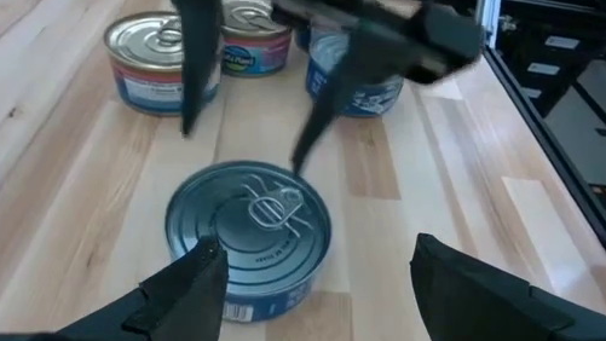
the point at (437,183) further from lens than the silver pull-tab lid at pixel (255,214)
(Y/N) Y
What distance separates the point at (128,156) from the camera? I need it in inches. About 10.1 inches
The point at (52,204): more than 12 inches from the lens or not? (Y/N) N
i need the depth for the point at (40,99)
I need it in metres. About 0.281 metres
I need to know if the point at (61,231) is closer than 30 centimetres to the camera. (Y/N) Y
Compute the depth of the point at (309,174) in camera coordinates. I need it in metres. About 0.276 metres
